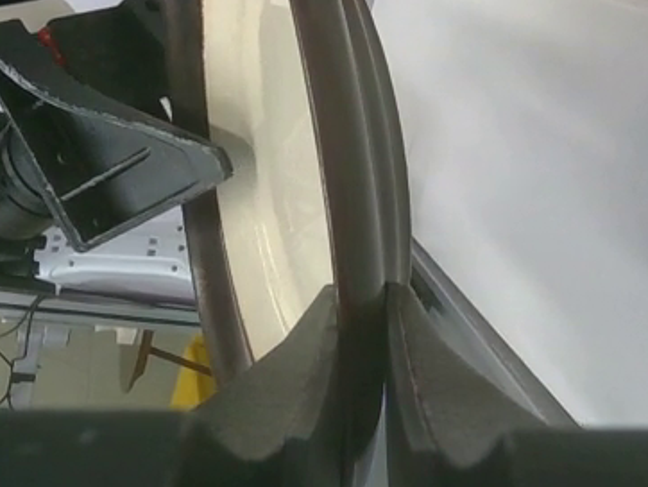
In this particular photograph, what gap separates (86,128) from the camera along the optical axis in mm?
279

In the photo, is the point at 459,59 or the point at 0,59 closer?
the point at 0,59

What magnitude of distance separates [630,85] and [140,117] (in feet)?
0.898

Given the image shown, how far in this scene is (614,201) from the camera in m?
0.383

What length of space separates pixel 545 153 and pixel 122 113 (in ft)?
0.949

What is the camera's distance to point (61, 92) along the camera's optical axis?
0.269 m

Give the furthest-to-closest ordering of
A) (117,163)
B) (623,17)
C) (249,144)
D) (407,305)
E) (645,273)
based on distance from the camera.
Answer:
(623,17) > (645,273) > (117,163) > (249,144) > (407,305)

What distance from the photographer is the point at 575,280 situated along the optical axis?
15.95 inches

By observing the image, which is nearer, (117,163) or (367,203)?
(367,203)

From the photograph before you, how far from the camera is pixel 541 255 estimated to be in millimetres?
438

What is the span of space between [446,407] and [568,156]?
1.250 ft

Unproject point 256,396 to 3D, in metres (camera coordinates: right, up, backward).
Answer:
(-0.008, -0.018, -0.083)

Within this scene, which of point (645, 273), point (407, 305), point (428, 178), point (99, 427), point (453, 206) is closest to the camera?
point (99, 427)

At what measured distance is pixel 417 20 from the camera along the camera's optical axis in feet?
2.207

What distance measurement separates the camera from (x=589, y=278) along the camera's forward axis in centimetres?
39.3

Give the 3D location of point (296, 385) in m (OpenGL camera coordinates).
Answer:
(-0.003, -0.017, -0.087)

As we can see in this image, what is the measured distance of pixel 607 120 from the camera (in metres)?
0.396

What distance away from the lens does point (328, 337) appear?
0.105 m

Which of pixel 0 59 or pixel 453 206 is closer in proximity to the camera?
pixel 0 59

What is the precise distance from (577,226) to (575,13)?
5.66 inches

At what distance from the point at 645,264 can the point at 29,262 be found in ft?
1.666

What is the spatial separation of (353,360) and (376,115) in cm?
4.7

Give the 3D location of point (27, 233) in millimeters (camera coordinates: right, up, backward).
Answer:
(-167, 6, -406)
